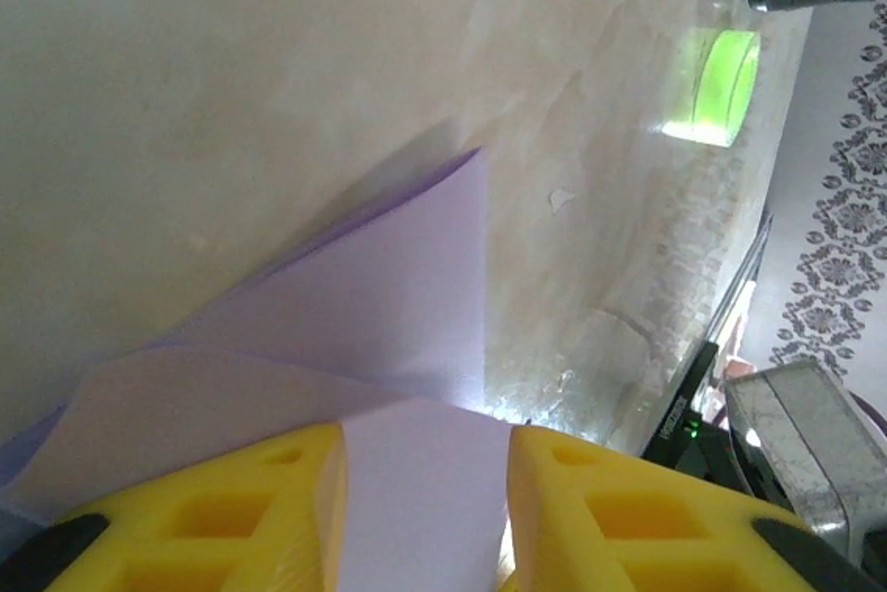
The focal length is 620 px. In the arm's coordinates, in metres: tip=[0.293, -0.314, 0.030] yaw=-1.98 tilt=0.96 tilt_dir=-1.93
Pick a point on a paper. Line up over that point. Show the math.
Paper: at (384, 303)
Going straight down, the gripper lands at: (354, 417)
Error right in the picture ~ 0.010 m
Error up in the picture ~ 0.017 m
Picture right, in the arm's axes = (cos(yaw), sin(yaw)) = (cos(-1.98), sin(-1.98)) = (-0.398, -0.917)
Picture up, in the arm's axes = (-sin(yaw), cos(yaw)) = (0.917, -0.398)
Move = error right * picture right + error up * picture up = 0.010 * (-0.398, -0.917) + 0.017 * (0.917, -0.398) = (0.012, -0.016) m
New position = tip + move = (0.293, -0.314) + (0.012, -0.016) = (0.305, -0.330) m
Distance to move = sqrt(0.012**2 + (-0.016)**2) = 0.02000 m
Lined up before moving (within 0.02 m)? 0.02000 >= 0.02, so no
